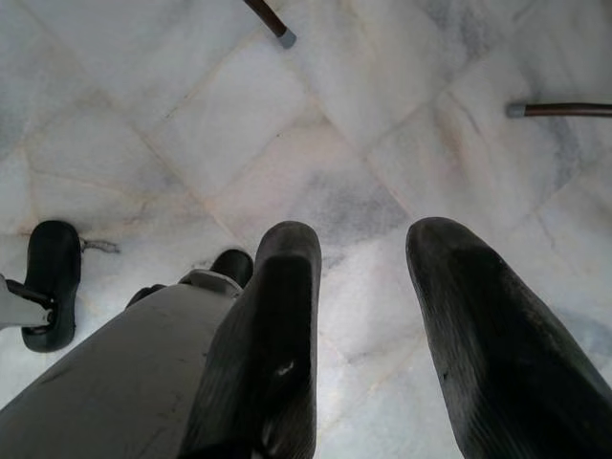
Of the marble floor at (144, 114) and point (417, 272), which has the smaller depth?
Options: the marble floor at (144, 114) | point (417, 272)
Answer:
point (417, 272)
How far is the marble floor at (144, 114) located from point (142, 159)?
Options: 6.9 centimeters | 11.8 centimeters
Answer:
6.9 centimeters
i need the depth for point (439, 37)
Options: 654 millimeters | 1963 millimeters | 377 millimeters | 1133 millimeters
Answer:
654 millimeters
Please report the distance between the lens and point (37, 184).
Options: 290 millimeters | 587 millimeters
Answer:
587 millimeters
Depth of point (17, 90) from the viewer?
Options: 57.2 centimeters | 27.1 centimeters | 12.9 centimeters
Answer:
57.2 centimeters
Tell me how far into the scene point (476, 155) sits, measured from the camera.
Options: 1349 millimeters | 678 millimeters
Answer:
678 millimeters
